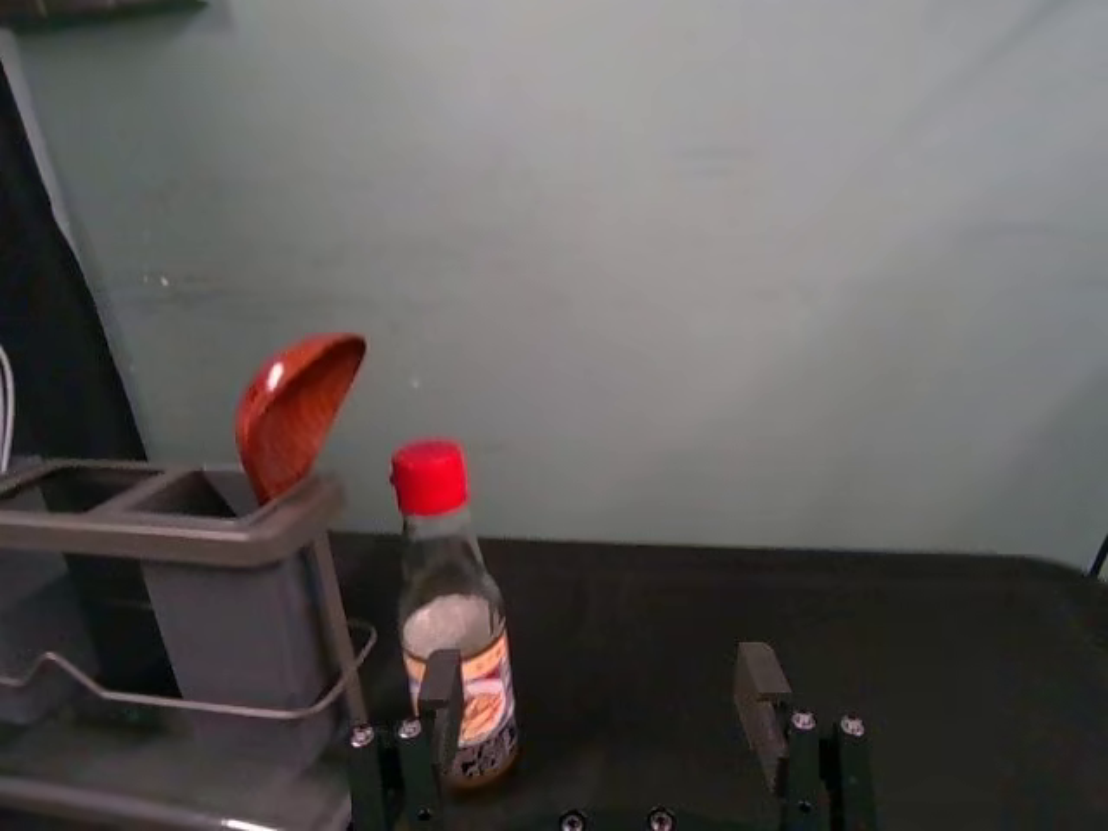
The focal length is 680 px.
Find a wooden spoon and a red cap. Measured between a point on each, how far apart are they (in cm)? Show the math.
Wooden spoon: pixel (295, 397), depth: about 26.7 cm
Red cap: pixel (428, 468), depth: about 29.2 cm
Difference in the image plane: about 5.6 cm
Depth difference = 29.2 - 26.7 = 2.5 cm
Straight-line distance = sqrt(difference in the image plane^2 + depth difference^2) = sqrt(5.6^2 + 2.5^2) = 6.1 cm
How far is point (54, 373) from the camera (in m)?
0.863
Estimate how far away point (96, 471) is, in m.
0.317
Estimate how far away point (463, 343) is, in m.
0.824
